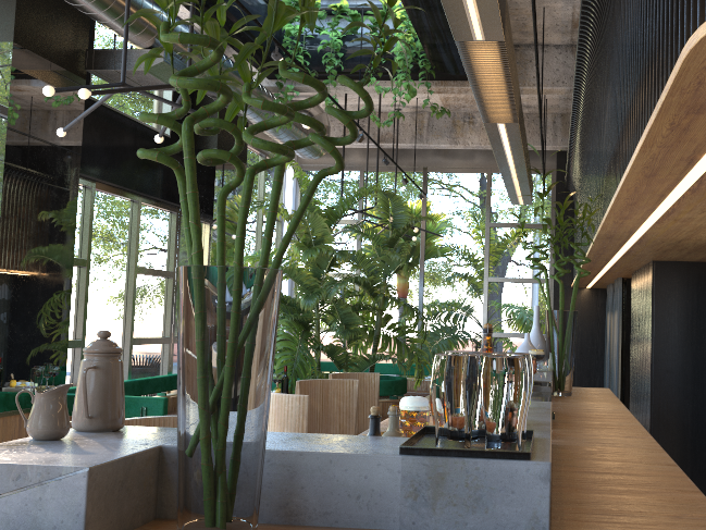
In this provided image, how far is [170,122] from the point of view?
6.49 feet

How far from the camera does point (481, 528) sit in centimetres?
196

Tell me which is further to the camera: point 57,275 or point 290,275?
point 290,275

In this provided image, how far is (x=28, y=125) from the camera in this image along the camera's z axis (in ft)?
23.0

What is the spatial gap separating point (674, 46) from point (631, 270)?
706 cm

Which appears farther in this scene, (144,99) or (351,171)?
(351,171)

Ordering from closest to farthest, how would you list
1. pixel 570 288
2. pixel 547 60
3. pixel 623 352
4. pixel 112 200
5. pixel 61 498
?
1. pixel 61 498
2. pixel 112 200
3. pixel 547 60
4. pixel 623 352
5. pixel 570 288

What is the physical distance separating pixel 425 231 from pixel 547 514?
11.5 meters

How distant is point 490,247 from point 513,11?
567 cm

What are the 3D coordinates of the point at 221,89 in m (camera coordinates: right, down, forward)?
(-0.25, -0.33, 1.84)

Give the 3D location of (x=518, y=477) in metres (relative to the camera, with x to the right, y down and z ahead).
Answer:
(0.34, 0.43, 1.95)

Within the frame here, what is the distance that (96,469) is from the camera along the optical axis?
1.83 metres

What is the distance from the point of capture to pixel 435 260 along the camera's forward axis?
14.4 m

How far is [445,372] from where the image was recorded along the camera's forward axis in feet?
6.72

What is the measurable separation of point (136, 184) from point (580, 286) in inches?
259

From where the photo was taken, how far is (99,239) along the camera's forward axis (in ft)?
29.8

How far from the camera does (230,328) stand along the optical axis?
6.02 feet

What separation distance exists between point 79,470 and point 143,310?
8.46 metres

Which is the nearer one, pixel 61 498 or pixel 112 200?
pixel 61 498

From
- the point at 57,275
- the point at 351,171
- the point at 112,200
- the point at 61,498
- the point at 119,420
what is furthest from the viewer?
the point at 351,171

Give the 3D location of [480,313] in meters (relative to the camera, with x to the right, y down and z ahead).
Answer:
(1.89, 0.73, 14.22)

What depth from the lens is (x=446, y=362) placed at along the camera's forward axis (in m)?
2.05

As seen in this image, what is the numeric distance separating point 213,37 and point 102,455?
86cm
